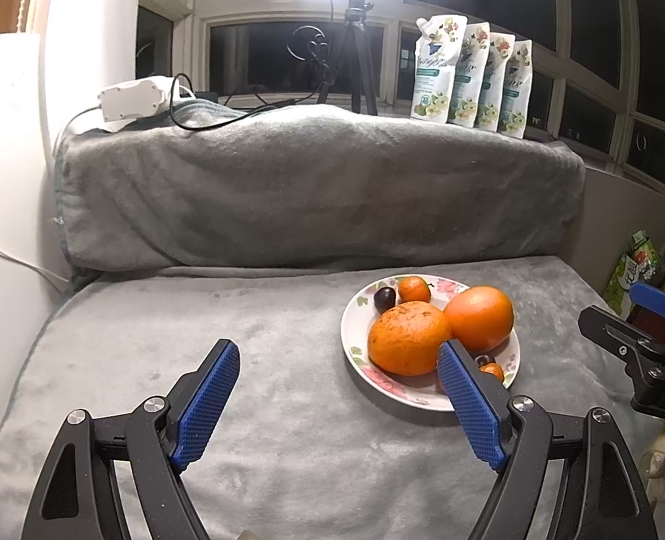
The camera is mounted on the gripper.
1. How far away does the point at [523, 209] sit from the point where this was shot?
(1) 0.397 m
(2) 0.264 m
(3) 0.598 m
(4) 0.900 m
(1)
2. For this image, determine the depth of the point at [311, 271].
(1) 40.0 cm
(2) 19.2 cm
(1)
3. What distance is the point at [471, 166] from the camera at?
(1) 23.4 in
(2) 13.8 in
(2)
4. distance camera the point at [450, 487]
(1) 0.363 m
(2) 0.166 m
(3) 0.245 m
(2)
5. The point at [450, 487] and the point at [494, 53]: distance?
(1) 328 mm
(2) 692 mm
(2)
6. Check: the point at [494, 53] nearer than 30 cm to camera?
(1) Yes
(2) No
(2)
